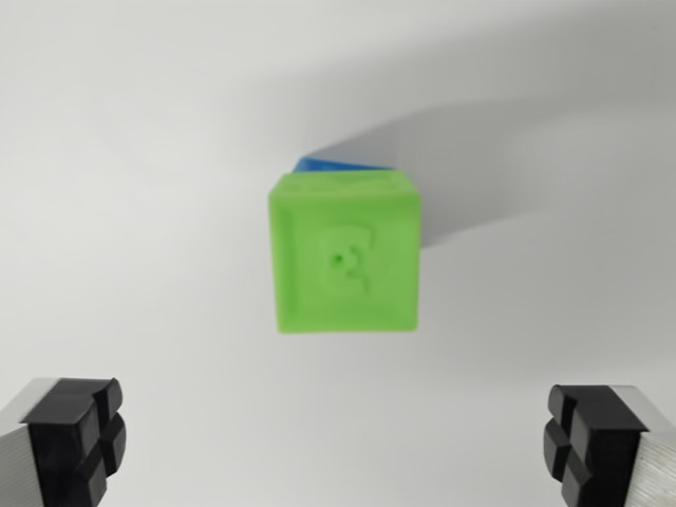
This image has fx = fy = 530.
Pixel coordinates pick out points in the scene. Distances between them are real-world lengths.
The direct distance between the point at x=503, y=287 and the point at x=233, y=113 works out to 17.8 cm.
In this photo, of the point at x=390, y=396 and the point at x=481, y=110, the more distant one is the point at x=390, y=396.
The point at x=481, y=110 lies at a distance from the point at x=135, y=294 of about 21.8 cm.
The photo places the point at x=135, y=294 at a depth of 31.1 cm.
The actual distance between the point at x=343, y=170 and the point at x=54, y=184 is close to 15.8 cm.
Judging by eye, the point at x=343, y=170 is 27.6 cm from the camera.
